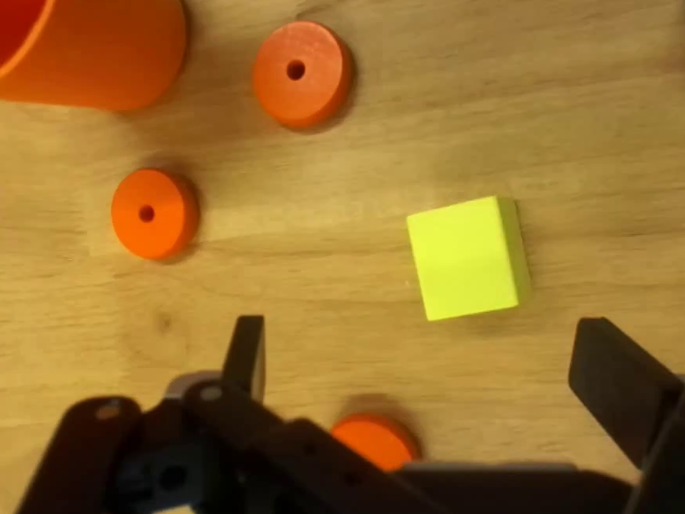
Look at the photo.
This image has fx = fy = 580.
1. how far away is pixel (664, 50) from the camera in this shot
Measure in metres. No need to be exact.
0.19m
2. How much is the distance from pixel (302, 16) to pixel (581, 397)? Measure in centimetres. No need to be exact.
16cm
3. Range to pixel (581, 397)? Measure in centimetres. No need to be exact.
16cm
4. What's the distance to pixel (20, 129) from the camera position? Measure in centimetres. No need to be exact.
26cm
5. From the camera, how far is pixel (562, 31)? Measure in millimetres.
195mm
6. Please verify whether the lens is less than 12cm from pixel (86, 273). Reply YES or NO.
NO
